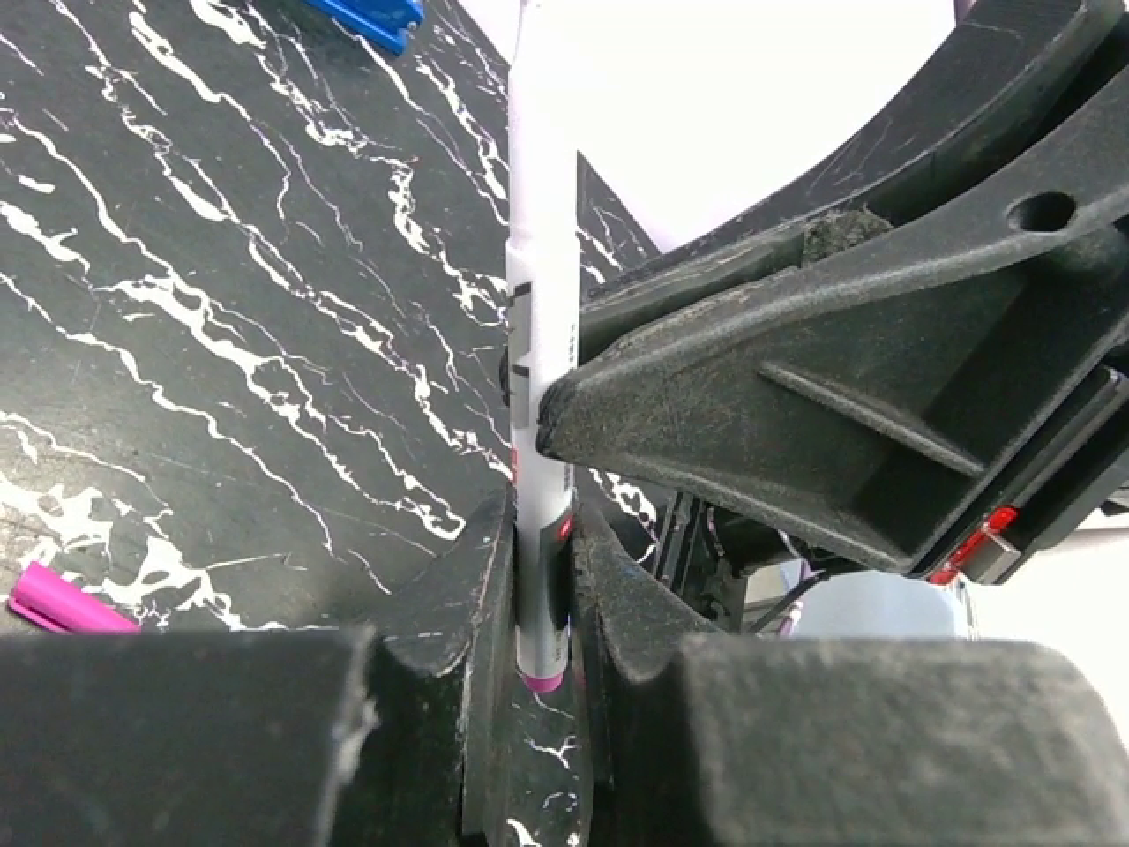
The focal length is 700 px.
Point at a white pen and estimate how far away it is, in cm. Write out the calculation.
Pixel: (542, 251)
Endpoints: (508, 345), (575, 345)
Apparent size = 575 - 508 = 67 px
Real size ≈ 1.0 cm
Depth = focal length · real size / apparent size = 700 · 1.0 / 67 = 10.4 cm
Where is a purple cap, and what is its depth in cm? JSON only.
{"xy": [44, 599], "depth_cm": 22.1}
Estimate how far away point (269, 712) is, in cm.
3.2
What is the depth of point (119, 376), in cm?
27.1
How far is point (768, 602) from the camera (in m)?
0.56
